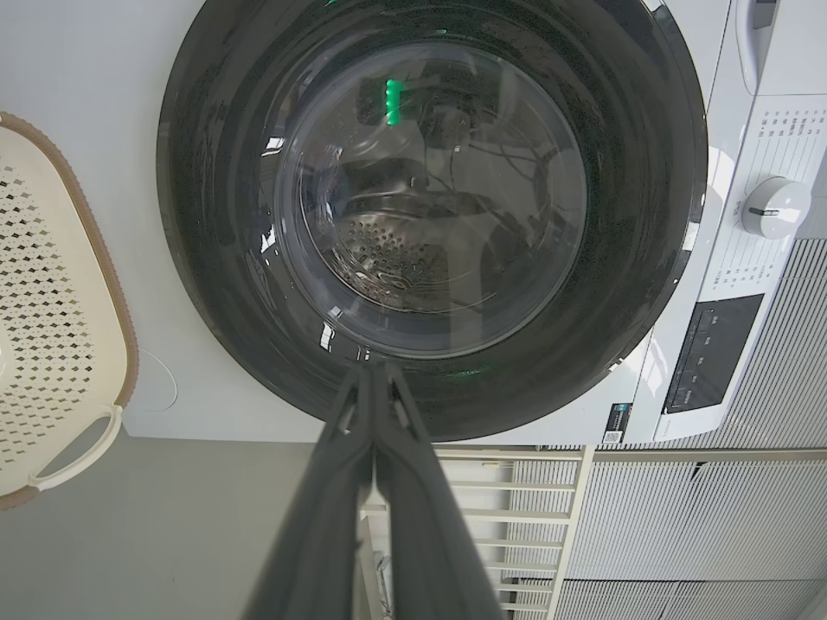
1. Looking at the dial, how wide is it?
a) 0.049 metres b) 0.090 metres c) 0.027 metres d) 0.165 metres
a) 0.049 metres
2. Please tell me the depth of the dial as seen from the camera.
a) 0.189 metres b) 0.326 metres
b) 0.326 metres
